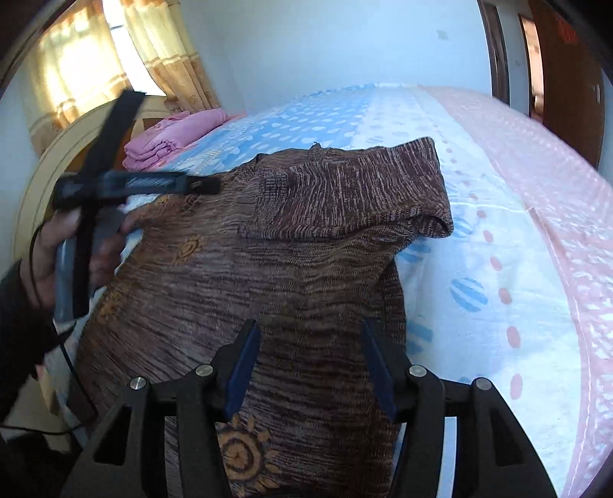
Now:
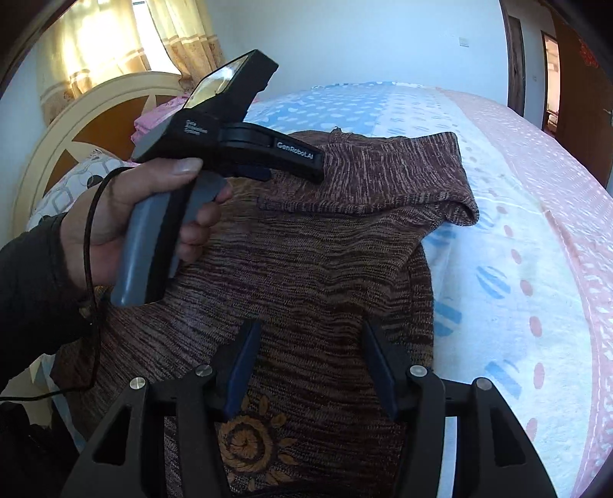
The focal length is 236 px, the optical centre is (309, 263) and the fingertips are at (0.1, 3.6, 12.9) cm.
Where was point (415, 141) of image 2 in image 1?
[392, 151]
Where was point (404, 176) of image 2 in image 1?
[380, 191]
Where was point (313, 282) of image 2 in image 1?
[291, 310]
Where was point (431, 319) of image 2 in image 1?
[404, 340]
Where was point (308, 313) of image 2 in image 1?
[286, 340]
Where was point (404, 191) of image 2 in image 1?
[379, 207]
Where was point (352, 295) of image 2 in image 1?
[326, 321]
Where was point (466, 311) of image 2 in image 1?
[439, 328]
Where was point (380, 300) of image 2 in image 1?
[355, 319]
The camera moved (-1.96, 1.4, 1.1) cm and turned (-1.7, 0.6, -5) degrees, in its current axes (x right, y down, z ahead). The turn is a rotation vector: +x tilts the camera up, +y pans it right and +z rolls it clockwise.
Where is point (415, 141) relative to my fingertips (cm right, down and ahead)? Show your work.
Same point in image 1: (392, 151)
Lens distortion: too large to triangulate
Depth ≈ 23.9 cm
Right of the camera ≈ 13.0 cm
Down from the camera ≈ -14.9 cm
Offset = (right, down, depth) − fingertips = (13.0, -14.9, 23.9) − (0.1, 3.6, 12.9) = (12.9, -18.5, 11.0) cm
Between the fingers? no
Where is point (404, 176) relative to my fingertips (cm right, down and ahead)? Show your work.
Same point in image 1: (380, 191)
Lens distortion: too large to triangulate
Depth ≈ 20.6 cm
Right of the camera ≈ 9.4 cm
Down from the camera ≈ -8.5 cm
Offset = (right, down, depth) − fingertips = (9.4, -8.5, 20.6) − (0.1, 3.6, 12.9) = (9.3, -12.1, 7.7) cm
Between the fingers? no
